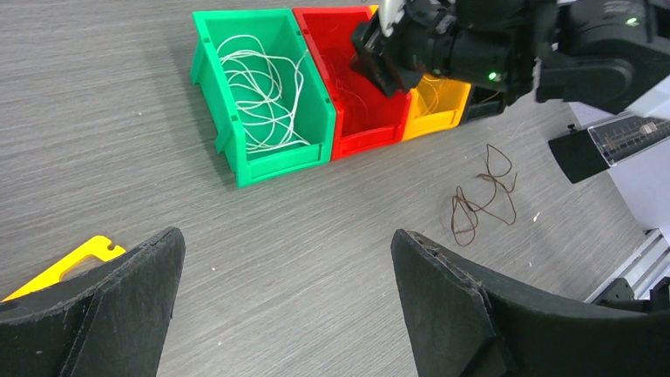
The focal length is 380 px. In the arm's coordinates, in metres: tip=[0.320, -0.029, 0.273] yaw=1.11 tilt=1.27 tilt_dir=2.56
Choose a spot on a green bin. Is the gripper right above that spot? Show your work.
Green bin: at (271, 24)
Going straight down, the gripper lands at: (197, 296)
Gap right in the picture ≈ 0.046 m
Gap up in the picture ≈ 0.304 m
Picture right, in the arm's axes = (cos(yaw), sin(yaw)) = (cos(1.11), sin(1.11)) = (0.445, 0.896)
Picture up, in the arm's axes = (-sin(yaw), cos(yaw)) = (-0.896, 0.445)
Move = gap right · picture right + gap up · picture up = 0.046 · (0.445, 0.896) + 0.304 · (-0.896, 0.445) = (-0.252, 0.176) m
New position = tip + move = (0.320, -0.029) + (-0.252, 0.176) = (0.068, 0.147) m
Distance to move = √((-0.252)² + 0.176²) = 0.307 m
Lined up (within 0.02 m)? 0.307 ≥ 0.02, so no
